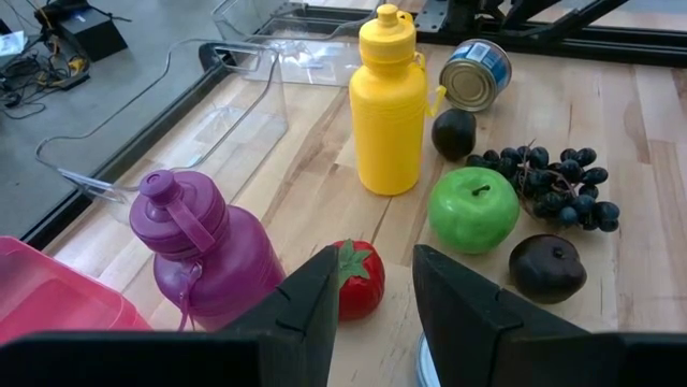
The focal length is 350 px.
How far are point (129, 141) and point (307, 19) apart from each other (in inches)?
16.37

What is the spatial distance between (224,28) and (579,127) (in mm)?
552

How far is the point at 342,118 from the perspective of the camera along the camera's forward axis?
1.652ft

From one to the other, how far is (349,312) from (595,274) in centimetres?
23.2

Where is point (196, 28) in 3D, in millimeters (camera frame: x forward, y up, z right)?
(2883, 1405, -1250)

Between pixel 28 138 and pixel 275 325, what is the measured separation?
2.869 meters

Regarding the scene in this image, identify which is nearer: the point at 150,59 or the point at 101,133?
the point at 101,133

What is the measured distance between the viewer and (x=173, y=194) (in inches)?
6.66

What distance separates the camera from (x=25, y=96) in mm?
2450

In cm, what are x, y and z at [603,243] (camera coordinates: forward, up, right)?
(33.8, -4.6, 25.3)

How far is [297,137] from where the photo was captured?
487mm

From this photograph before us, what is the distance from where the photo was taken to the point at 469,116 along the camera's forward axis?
1.330 feet

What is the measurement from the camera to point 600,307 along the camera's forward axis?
0.299 m

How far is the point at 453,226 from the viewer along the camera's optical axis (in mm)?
308

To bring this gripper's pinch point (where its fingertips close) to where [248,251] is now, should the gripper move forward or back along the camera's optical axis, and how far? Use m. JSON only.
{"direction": "forward", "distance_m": 0.098}

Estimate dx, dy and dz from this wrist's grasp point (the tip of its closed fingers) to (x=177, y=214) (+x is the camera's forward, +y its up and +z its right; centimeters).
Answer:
(5.7, 1.1, -9.1)

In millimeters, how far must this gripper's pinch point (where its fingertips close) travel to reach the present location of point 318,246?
265

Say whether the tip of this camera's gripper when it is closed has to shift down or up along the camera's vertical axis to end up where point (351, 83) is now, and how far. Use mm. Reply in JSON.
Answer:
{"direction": "up", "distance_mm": 125}

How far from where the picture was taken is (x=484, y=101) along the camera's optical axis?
0.458m

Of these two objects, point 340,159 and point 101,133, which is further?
point 101,133

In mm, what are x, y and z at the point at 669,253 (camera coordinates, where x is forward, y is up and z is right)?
(325, -53, 306)

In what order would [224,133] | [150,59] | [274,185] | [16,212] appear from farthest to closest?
1. [150,59]
2. [16,212]
3. [224,133]
4. [274,185]

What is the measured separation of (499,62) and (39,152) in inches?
96.85

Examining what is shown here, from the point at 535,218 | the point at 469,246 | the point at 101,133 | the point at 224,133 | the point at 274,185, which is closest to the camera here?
the point at 469,246

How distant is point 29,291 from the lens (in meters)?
0.367

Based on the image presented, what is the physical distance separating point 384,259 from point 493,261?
105mm

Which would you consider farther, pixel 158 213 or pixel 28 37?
pixel 28 37
